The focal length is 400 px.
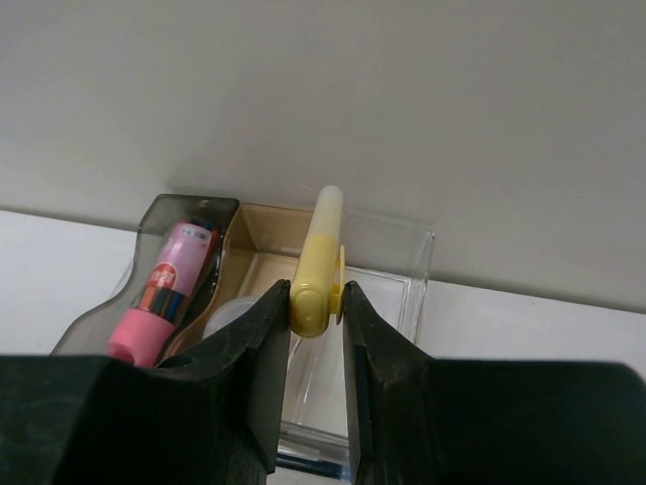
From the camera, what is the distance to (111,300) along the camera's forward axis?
30.5cm

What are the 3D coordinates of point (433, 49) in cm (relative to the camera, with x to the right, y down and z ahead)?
(5.0, -9.3, 19.3)

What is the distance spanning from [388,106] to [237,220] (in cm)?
16.0

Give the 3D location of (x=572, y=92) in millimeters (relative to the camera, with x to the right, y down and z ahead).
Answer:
(119, -73, 193)

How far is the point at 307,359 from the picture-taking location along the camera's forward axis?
0.30m

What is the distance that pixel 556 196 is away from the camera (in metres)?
0.25

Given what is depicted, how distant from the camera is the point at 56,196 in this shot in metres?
0.39

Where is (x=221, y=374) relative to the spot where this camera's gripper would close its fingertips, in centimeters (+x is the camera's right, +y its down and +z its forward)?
(-1.2, 0.3, -8.4)

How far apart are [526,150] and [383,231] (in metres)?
0.12

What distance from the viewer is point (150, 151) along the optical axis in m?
0.30

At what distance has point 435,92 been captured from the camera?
21.1 cm

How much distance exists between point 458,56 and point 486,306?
21.1cm

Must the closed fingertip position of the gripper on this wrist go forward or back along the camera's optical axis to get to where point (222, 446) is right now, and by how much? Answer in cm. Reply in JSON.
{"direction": "back", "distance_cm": 8.6}

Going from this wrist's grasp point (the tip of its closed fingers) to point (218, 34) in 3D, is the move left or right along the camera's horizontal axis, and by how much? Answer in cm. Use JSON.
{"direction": "left", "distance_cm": 5.6}

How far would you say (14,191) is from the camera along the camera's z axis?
40.2 centimetres

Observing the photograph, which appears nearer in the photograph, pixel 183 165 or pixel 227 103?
pixel 227 103

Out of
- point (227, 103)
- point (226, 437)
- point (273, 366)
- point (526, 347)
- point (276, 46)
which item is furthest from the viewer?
point (526, 347)

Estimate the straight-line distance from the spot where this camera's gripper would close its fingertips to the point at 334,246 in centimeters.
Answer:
2.2

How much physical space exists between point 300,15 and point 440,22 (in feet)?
0.22

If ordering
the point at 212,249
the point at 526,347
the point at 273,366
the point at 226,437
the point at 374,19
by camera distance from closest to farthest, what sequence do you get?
the point at 226,437 → the point at 273,366 → the point at 374,19 → the point at 526,347 → the point at 212,249

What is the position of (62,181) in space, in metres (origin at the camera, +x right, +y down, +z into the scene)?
(-0.253, -0.055, 0.367)

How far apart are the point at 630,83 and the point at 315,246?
0.551ft

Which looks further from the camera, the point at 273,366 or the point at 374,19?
the point at 374,19

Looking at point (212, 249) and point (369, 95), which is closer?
point (369, 95)

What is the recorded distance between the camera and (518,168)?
23.8 cm

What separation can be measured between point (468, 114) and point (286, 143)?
118 millimetres

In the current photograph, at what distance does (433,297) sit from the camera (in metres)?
0.34
